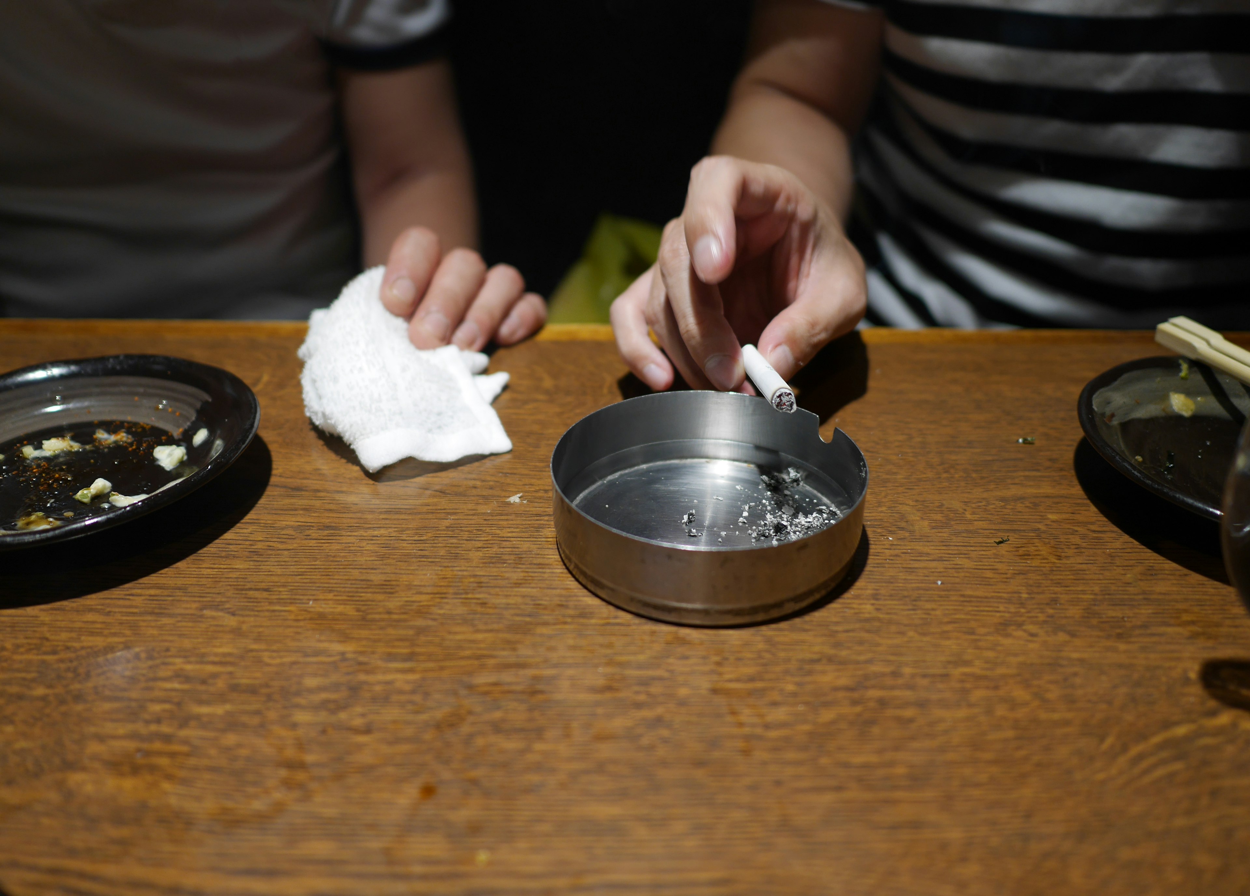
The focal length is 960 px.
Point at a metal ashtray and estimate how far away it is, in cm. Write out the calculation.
Location: (706, 506)
Opposite edges: (554, 496), (861, 516)
Apparent size = sqrt((861 - 554)^2 + (516 - 496)^2) = 308 px
Physical size ≈ 11.8 cm
Depth = focal length * physical size / apparent size = 960 * 11.8 / 308 = 36.8 cm
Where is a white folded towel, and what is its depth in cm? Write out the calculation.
Location: (394, 385)
Opposite edges: (309, 330), (501, 452)
Apparent size = sqrt((501 - 309)^2 + (452 - 330)^2) = 227 px
Physical size ≈ 10.0 cm
Depth = focal length * physical size / apparent size = 960 * 10.0 / 227 = 42.3 cm
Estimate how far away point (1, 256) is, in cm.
63.4
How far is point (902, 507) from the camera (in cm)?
37.8
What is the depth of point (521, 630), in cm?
32.2
